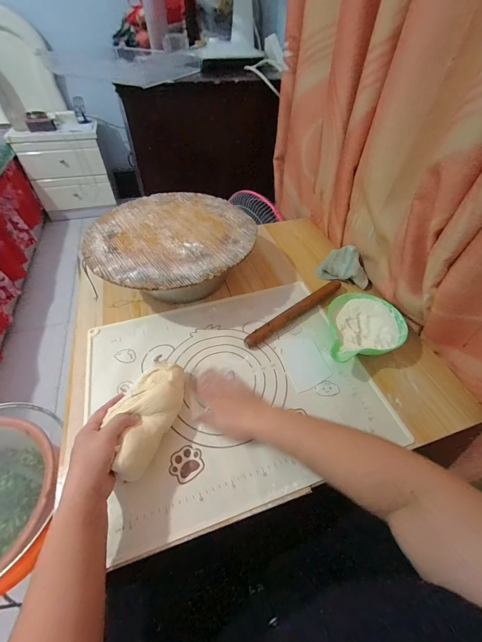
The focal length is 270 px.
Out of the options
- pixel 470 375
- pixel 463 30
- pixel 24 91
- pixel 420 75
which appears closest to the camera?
pixel 463 30

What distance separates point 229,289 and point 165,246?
0.18 meters

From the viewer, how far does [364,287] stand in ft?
2.14

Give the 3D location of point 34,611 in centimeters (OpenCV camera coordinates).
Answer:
(-18.1, 25.5, 23.3)

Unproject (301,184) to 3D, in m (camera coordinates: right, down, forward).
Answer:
(0.196, -0.442, 0.861)

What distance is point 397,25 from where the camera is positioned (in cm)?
43.5

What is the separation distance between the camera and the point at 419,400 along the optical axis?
48.0cm

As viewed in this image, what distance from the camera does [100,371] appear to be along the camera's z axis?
0.50m

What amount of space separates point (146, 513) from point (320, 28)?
0.99 m

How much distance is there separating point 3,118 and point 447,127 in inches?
84.17

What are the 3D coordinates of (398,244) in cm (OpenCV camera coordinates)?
(31.8, -15.6, 53.9)

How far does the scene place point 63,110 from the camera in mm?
1634

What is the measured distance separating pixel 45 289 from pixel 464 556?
1.72 metres

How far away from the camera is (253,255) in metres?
0.74

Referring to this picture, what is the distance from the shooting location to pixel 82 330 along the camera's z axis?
1.841 feet

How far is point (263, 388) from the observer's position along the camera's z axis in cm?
48.9

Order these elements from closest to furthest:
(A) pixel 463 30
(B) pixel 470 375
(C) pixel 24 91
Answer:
(A) pixel 463 30 < (B) pixel 470 375 < (C) pixel 24 91

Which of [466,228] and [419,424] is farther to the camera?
[419,424]

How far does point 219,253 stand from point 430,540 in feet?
1.63

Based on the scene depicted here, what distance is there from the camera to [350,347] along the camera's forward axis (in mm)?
487

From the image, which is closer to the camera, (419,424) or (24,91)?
(419,424)

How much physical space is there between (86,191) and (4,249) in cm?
73.2

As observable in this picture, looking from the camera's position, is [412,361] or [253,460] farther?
[412,361]
